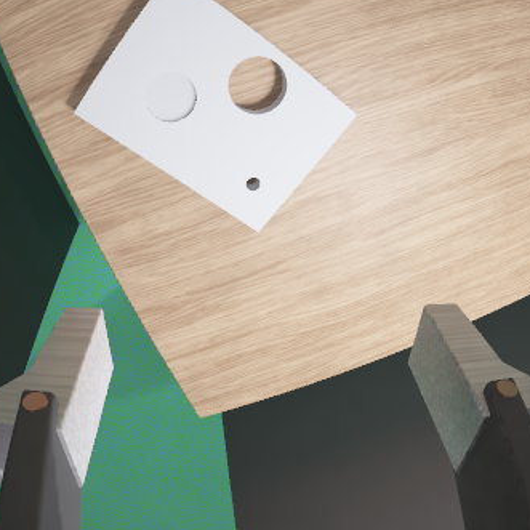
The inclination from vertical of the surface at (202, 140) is 90 deg.
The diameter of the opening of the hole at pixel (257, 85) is 0.050 m.
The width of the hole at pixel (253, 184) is 0.013 m.
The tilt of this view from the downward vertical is 33 deg.
